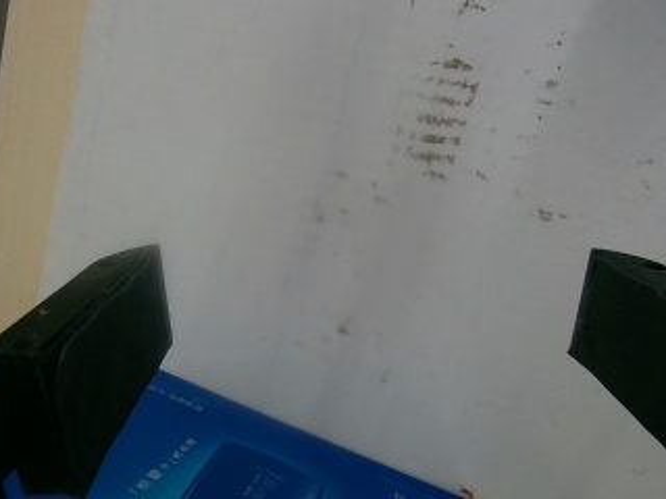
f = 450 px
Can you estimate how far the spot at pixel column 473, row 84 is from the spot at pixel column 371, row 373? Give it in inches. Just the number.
7.5
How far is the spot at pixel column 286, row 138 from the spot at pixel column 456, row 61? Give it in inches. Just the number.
4.5
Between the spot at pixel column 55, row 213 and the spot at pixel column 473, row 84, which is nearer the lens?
spot at pixel column 473, row 84
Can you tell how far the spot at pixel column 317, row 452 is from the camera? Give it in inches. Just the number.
11.7
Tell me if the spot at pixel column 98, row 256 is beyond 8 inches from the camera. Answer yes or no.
yes
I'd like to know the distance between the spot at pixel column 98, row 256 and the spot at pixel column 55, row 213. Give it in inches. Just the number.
2.0
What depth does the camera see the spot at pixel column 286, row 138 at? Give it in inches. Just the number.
11.7
